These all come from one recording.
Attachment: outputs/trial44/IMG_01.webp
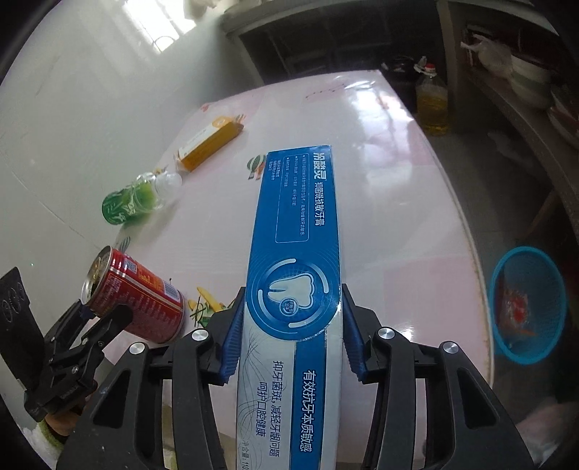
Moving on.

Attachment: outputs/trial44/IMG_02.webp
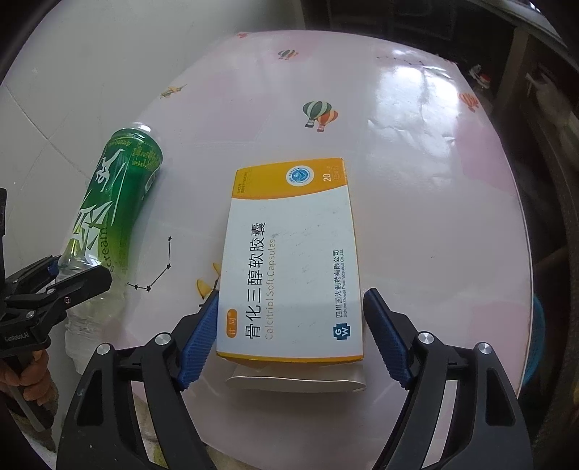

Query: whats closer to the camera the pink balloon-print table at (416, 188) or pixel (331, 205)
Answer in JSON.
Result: {"answer": "pixel (331, 205)"}
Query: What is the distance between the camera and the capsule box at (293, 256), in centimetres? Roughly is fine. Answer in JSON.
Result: {"answer_cm": 10}
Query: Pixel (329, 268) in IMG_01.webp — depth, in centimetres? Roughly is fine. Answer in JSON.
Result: {"answer_cm": 10}
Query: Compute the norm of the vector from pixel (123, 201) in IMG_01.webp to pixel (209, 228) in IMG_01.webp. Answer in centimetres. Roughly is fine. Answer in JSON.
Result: {"answer_cm": 22}
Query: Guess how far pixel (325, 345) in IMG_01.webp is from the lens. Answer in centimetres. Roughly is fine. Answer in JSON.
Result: {"answer_cm": 9}
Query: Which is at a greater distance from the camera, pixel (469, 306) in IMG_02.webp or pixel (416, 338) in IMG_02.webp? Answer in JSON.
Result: {"answer": "pixel (469, 306) in IMG_02.webp"}
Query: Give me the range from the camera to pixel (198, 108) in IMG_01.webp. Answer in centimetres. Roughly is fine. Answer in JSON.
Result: {"answer_cm": 72}
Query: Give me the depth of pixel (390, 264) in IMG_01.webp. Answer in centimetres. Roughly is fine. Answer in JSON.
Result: {"answer_cm": 14}
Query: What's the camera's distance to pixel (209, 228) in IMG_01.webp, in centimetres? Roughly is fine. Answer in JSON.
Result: {"answer_cm": 23}
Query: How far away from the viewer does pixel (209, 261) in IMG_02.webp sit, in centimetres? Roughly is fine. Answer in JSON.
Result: {"answer_cm": 15}
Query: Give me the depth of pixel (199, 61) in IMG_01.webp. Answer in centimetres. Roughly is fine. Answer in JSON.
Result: {"answer_cm": 67}
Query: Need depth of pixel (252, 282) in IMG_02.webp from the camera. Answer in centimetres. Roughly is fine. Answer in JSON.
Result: {"answer_cm": 10}
